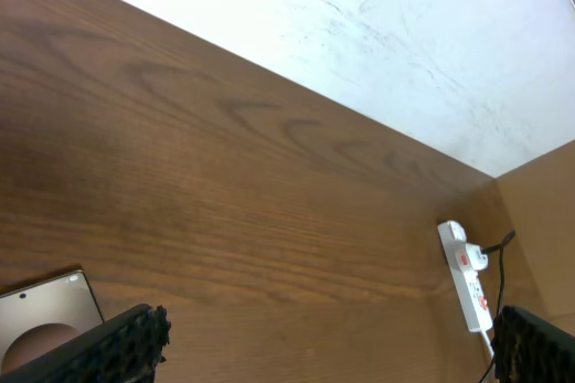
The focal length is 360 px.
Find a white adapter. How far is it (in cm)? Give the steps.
Position in the image: (466, 258)
Endpoints: (455, 222), (488, 328)
Size in pixels = √((488 − 455)² + (328 − 222)²) = 111 px
Real size ≈ 20.1 cm
Depth = focal length × real size / size in pixels = 360 × 20.1 / 111 = 65.2 cm
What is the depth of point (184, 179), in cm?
37.7
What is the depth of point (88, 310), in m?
0.264
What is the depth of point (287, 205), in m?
0.463
